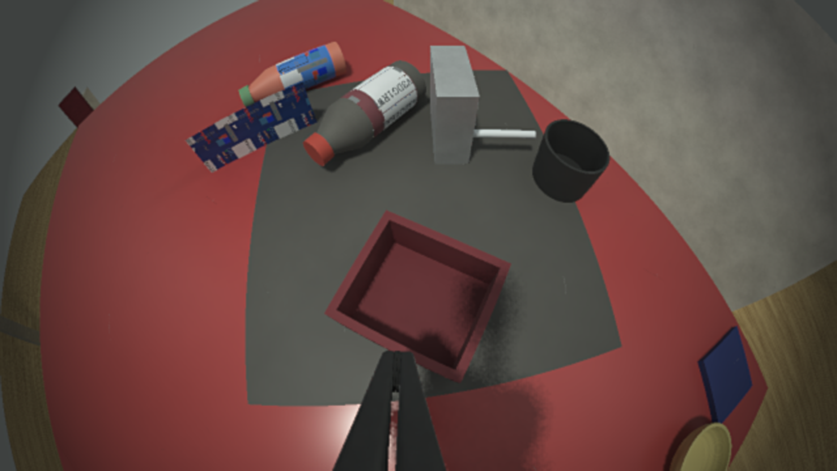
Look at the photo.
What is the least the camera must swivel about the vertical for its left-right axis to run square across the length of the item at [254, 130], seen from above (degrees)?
67 deg
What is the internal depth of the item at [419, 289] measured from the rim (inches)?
1.5 in
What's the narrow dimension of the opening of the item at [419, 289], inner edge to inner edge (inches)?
2.8 in
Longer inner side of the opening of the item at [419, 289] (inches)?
3.3 in
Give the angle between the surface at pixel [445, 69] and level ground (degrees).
0 deg
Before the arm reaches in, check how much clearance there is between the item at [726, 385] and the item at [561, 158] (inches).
8.3 in
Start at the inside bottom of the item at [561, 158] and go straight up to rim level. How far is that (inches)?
1.8 in
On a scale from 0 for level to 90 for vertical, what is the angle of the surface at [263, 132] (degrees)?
90 deg
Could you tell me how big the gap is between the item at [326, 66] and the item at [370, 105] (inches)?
2.7 in
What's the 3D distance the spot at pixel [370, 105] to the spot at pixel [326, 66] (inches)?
5.2 in
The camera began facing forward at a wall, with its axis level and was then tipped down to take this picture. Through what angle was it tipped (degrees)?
64 deg
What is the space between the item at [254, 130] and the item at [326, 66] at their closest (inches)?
1.4 in
